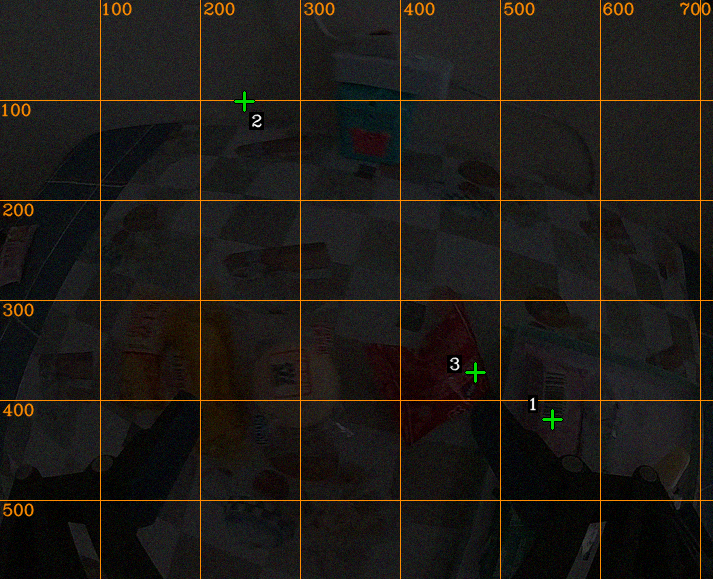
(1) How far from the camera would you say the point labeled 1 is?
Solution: 17.6 centimetres
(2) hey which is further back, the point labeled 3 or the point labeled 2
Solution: The point labeled 2
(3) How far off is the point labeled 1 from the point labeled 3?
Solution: 6.7 centimetres
